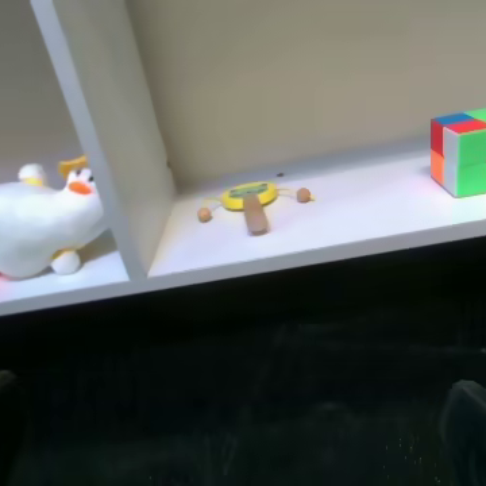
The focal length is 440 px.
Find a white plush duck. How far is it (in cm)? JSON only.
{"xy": [37, 222], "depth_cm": 32.9}
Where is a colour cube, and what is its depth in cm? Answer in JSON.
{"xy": [481, 137], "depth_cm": 30.4}
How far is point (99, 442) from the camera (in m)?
0.31
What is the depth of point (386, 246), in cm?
30.2
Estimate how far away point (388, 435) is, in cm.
26.7
